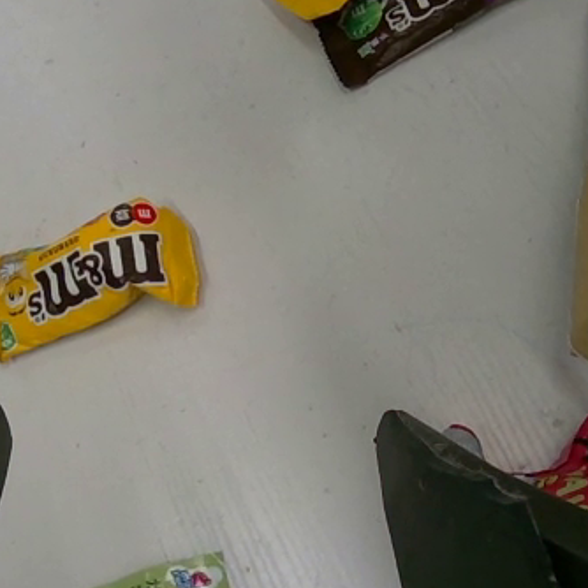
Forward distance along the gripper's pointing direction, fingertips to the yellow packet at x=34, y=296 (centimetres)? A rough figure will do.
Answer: 16
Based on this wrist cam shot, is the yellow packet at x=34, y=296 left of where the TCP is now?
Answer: yes
